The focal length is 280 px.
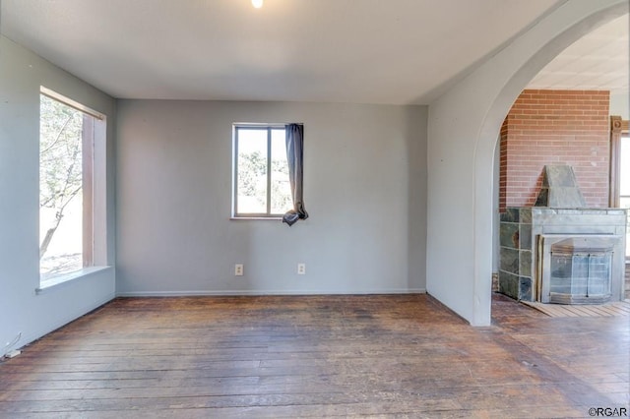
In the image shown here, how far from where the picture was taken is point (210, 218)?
11.2 feet

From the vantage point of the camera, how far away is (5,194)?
6.74ft

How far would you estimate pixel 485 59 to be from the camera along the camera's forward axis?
2375mm

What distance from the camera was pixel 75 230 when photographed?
9.59 feet

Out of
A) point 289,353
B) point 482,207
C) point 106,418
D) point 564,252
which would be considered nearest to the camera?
point 106,418

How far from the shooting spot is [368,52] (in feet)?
7.32

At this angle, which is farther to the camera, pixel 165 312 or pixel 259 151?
pixel 259 151

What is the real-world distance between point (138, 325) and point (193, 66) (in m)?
2.42

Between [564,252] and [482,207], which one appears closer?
[482,207]

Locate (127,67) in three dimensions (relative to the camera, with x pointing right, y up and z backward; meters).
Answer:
(-1.68, 1.28, -2.52)

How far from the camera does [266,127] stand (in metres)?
3.50

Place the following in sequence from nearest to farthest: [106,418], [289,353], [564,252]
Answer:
[106,418]
[289,353]
[564,252]

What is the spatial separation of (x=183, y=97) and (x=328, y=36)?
6.84ft

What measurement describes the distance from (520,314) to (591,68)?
2.63 m

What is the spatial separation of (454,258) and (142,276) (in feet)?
11.7

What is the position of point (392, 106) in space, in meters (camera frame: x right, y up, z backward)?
(0.96, 1.28, -3.49)

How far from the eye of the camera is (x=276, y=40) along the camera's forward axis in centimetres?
208

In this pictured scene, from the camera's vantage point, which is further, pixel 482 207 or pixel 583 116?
pixel 583 116

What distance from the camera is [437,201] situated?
329cm

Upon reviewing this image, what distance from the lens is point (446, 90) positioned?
3057 mm

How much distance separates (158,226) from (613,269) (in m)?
5.32

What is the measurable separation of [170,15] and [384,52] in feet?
5.05

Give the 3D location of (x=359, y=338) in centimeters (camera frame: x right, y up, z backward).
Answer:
(38, -109, -236)
